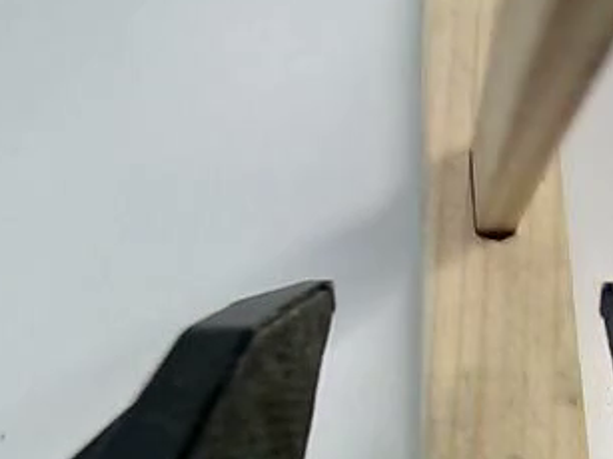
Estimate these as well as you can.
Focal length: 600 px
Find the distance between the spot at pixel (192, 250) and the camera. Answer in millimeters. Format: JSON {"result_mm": 179}
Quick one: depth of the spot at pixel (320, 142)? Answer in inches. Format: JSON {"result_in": 7.3}
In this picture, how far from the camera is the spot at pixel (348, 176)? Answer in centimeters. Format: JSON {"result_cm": 17.9}
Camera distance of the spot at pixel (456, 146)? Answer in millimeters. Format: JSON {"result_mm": 145}
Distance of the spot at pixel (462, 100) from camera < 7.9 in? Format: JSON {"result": true}
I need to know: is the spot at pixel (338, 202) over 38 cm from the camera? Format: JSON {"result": false}
